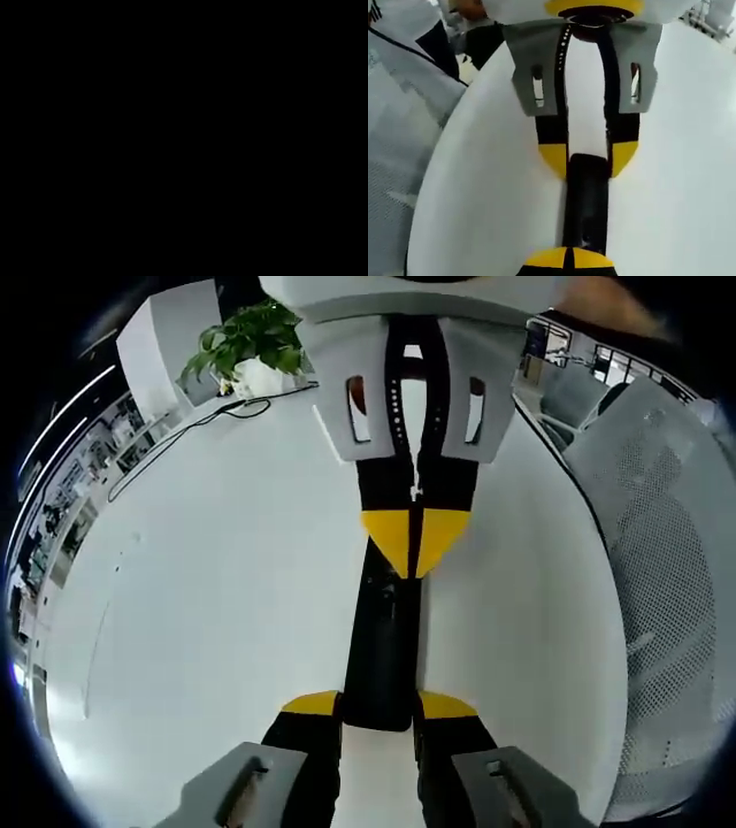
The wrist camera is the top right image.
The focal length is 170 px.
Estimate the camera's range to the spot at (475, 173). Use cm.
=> 17.5 centimetres
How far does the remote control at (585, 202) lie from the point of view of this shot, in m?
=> 0.133 metres
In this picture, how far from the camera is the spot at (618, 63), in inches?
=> 3.6 inches
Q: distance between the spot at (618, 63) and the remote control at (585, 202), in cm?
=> 10.7 centimetres
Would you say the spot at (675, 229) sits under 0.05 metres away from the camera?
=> no
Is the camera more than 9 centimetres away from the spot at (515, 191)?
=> yes
